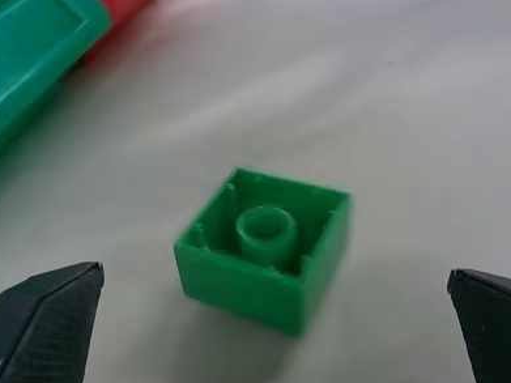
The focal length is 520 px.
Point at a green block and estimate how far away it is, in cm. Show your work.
Pixel: (260, 252)
Opposite edges: (197, 219), (335, 270)
Apparent size = √((335 - 197)² + (270 - 219)²) = 147 px
True size ≈ 3.7 cm
Distance = focal length × true size / apparent size = 520 × 3.7 / 147 = 13.1 cm
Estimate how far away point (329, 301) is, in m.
0.131
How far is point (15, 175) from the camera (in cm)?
19.1
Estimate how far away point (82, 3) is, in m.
0.197
